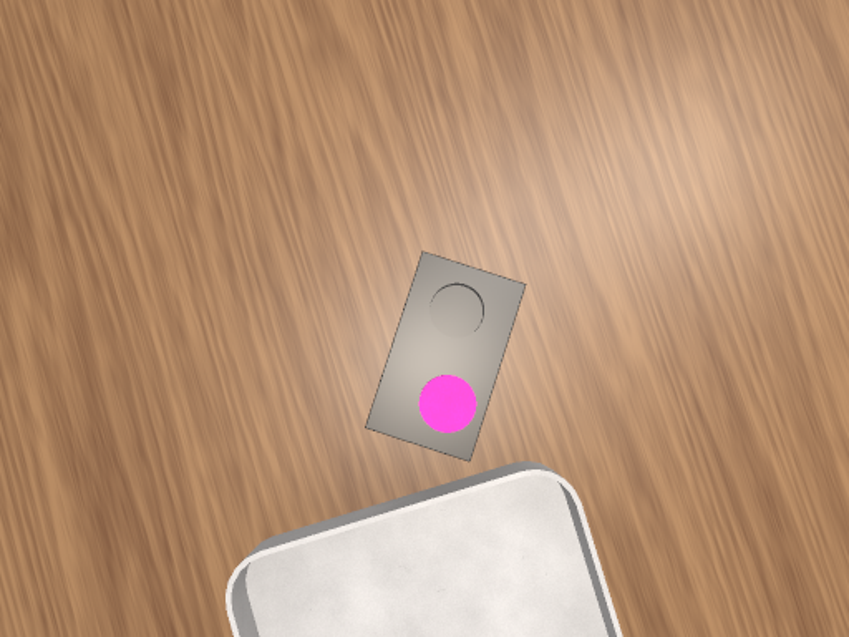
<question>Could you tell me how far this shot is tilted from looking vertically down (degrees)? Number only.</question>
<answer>4</answer>
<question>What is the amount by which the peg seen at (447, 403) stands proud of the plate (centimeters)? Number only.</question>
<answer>1.2</answer>
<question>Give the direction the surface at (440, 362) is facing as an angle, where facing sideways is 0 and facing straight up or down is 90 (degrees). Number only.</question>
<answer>90</answer>
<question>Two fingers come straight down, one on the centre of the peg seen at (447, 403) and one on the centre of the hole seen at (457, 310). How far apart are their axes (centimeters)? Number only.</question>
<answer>4.0</answer>
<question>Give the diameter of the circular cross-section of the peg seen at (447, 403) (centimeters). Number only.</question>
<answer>2.4</answer>
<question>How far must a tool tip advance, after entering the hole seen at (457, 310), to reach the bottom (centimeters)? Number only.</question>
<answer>0.9</answer>
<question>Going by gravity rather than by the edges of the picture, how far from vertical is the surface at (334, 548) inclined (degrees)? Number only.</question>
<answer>90</answer>
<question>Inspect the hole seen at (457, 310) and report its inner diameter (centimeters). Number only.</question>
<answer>2.4</answer>
